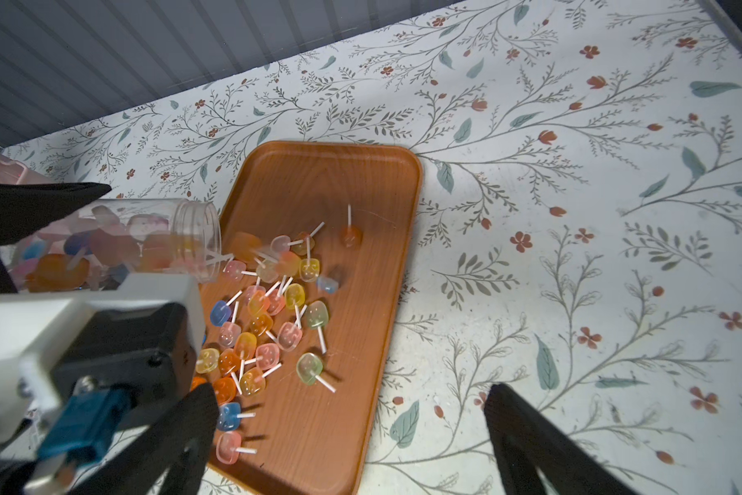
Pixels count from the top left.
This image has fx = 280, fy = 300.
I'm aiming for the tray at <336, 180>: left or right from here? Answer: left
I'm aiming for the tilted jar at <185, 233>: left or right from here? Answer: left
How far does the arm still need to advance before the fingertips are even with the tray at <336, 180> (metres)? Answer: approx. 0.24 metres
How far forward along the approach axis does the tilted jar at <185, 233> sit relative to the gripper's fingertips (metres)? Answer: approx. 0.09 metres
